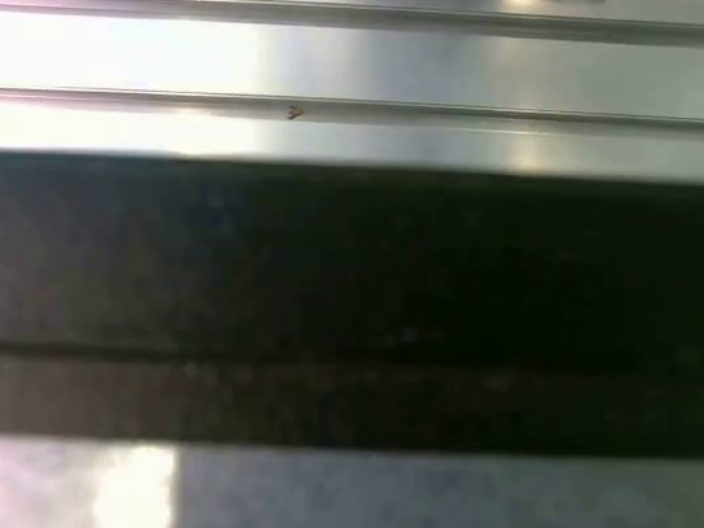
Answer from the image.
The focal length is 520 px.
how far away is the spot at [517, 7] from the camera in this shot
I need it in metres.
0.212 meters
What's the 3D distance the spot at [243, 111] to the spot at [13, 13]? I need it in metres.
0.102 meters
What's the depth to the spot at [524, 86]? I need it in metres.
0.211 meters
Report the depth value at the spot at [243, 111]. I need it in metres.
0.205 meters
